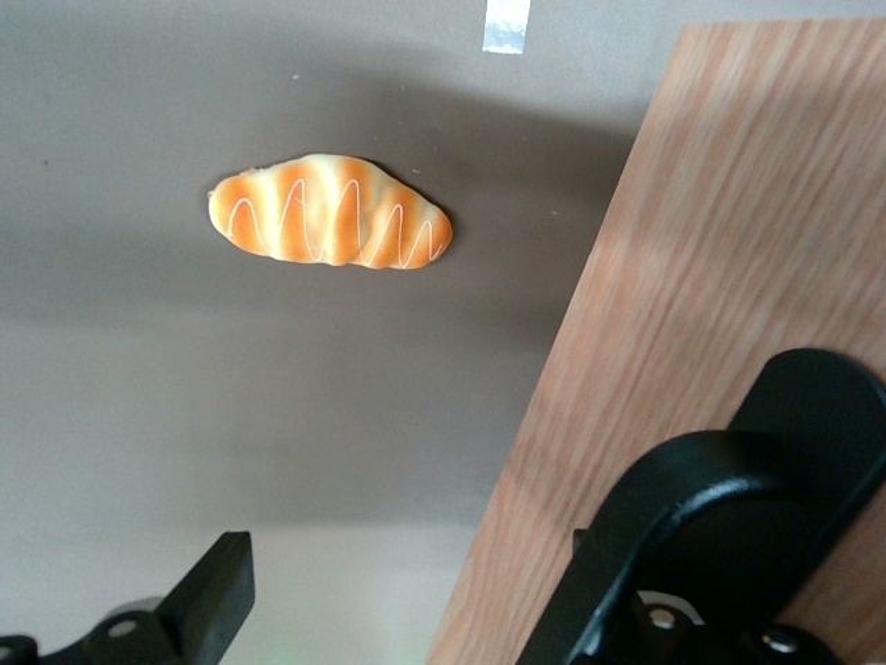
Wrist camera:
Need to align with the striped orange bread roll near 314,208: what's my horizontal and vertical correction, in cm?
left by 5.7; up by 10.1
Still short of the striped orange bread roll near 314,208 after the jaws advance 30 cm straight ahead?
no
